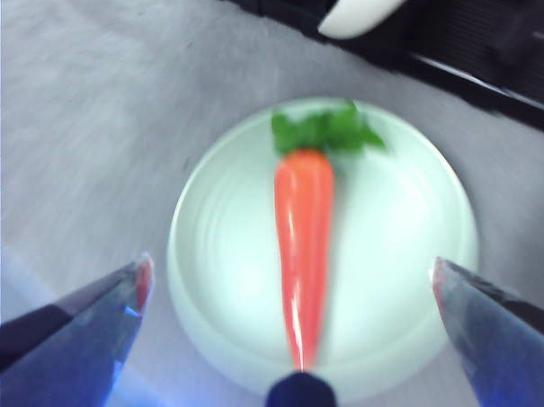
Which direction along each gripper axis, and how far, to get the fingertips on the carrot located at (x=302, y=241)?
right: 5 mm, down: 54 mm, forward: 118 mm

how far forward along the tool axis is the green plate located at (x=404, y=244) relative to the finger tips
about 129 mm

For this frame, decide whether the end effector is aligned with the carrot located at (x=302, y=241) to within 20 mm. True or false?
false

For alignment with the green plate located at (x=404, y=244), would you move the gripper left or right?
right

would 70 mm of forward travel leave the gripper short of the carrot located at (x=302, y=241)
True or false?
true

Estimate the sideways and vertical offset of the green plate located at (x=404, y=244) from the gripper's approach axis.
right: 75 mm, down: 62 mm

